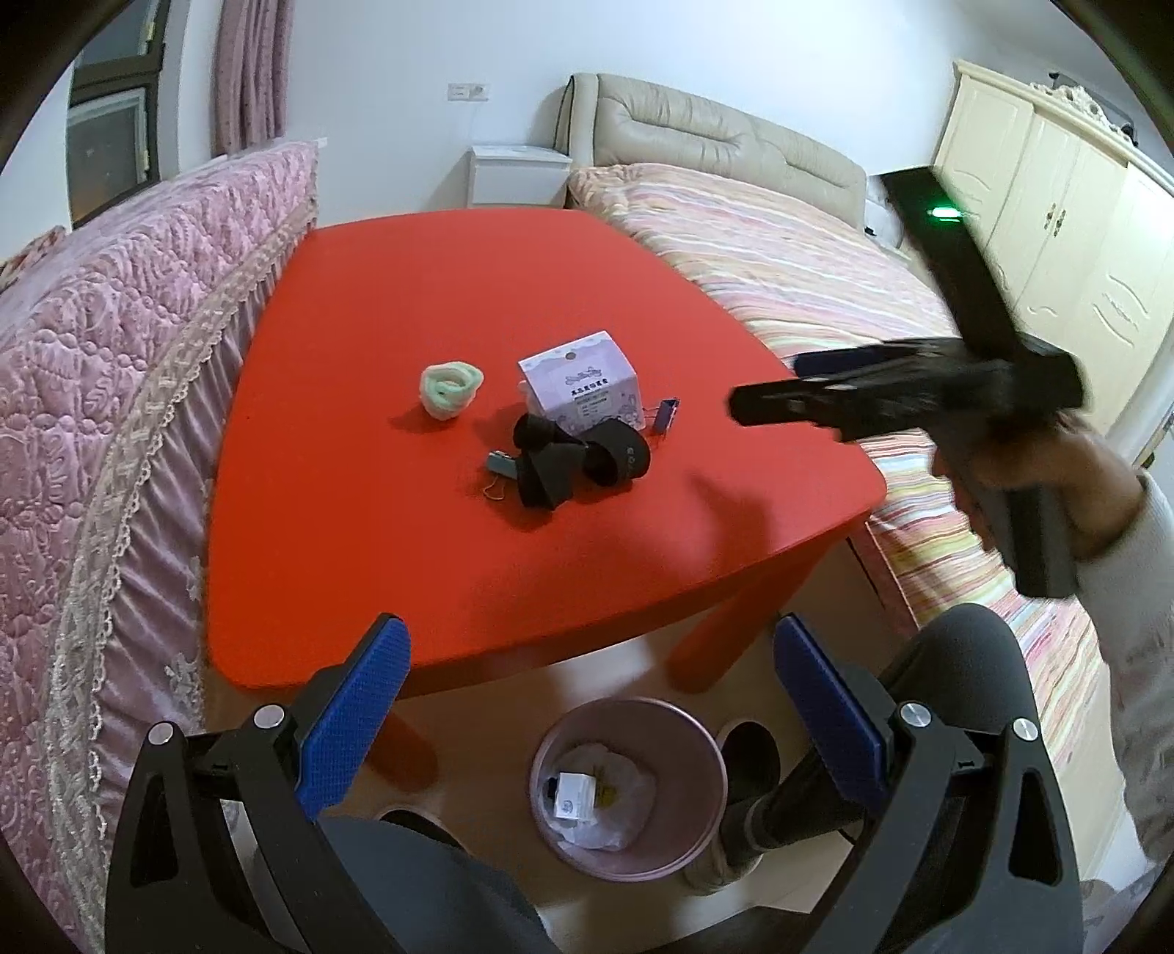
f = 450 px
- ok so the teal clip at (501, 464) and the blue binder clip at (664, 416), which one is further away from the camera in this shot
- The blue binder clip.
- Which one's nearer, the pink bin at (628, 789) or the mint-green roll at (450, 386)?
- The mint-green roll.
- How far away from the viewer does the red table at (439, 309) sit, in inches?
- 15.8 inches.
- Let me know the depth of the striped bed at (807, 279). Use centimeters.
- 94.4 centimeters.
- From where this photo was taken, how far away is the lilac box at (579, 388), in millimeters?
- 272 millimeters.
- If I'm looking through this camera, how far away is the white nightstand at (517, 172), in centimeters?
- 128.4 centimeters.
